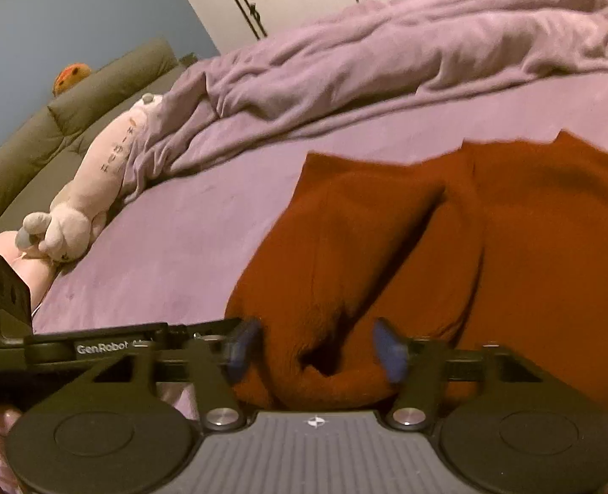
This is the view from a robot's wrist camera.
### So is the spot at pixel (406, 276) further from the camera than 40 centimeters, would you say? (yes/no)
no

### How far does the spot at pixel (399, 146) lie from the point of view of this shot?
14.1 inches

